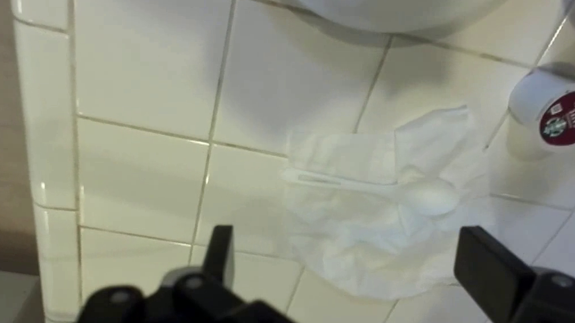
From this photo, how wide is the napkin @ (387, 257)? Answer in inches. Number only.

7.1

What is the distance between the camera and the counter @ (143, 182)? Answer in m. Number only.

0.354

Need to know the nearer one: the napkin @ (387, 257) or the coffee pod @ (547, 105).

coffee pod

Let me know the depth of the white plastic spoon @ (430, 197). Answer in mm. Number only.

364

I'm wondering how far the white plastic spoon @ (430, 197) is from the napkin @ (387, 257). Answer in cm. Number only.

7.7

